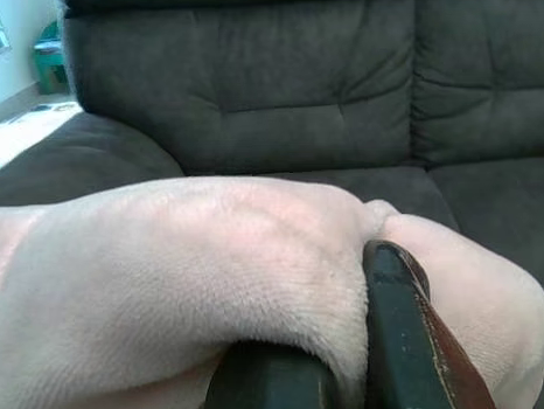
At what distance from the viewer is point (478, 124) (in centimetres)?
87.7

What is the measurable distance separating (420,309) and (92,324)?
0.047m

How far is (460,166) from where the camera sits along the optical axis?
34.76 inches

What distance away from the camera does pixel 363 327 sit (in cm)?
6.2

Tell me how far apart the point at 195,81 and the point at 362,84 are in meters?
0.313

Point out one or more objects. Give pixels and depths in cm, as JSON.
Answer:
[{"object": "cloth", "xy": [148, 291], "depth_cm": 6.3}]

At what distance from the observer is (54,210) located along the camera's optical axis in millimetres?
99

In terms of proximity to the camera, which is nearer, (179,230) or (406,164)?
(179,230)

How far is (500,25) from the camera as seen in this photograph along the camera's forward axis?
851 millimetres

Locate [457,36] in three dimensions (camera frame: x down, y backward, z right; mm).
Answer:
(-310, -865, 342)

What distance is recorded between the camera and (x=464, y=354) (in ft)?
0.203

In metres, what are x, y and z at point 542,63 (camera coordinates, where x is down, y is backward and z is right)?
(-0.258, -0.849, 0.495)

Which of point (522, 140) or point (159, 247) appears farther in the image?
point (522, 140)

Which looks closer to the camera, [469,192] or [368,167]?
[469,192]

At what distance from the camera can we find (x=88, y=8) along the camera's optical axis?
35.83 inches

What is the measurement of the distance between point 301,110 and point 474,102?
1.068 ft

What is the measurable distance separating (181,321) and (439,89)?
916 mm

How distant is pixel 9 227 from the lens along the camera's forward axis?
0.105 metres
